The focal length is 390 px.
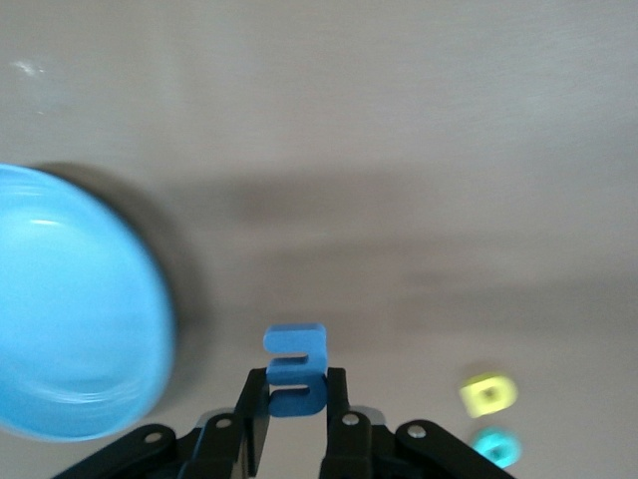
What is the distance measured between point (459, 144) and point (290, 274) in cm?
12.4

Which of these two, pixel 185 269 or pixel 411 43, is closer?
pixel 411 43

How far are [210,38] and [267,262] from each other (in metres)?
0.133

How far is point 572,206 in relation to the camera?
0.683 feet

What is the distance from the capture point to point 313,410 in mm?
152

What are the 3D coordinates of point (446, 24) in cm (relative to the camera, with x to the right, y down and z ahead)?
(6.3, -11.1, 19.5)

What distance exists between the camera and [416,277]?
0.232 metres

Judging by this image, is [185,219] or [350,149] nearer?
[350,149]

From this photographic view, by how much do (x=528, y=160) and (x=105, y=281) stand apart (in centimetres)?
27.1

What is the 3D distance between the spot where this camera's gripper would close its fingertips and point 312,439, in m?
0.135

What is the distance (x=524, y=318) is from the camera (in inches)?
8.99

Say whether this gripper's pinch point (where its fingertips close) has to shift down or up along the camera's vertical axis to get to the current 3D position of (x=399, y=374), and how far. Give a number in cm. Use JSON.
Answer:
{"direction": "down", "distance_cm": 2.3}

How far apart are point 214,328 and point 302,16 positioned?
0.649 ft

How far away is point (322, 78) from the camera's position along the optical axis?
0.690ft

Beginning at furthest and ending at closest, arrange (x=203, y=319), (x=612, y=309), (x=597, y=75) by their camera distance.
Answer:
(x=203, y=319), (x=612, y=309), (x=597, y=75)

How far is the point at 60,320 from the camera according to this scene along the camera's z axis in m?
0.273

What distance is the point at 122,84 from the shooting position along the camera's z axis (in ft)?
0.747

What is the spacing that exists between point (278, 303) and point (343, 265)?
1.97 inches

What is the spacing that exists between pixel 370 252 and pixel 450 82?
0.336 feet

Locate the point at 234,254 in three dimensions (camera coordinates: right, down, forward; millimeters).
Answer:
(-56, 7, 246)

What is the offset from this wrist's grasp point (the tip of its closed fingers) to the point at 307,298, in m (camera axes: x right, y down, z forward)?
(0.001, -0.027, 0.082)

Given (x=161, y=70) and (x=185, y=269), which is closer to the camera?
(x=161, y=70)

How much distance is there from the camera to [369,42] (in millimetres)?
202

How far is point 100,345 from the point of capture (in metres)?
0.273

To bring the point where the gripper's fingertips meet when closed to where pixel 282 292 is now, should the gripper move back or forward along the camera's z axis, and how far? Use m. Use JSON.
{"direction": "forward", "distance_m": 0.084}

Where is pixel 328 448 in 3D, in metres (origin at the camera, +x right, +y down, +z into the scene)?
(0.002, 0.055, 0.103)

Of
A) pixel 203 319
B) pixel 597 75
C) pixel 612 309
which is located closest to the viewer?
pixel 597 75
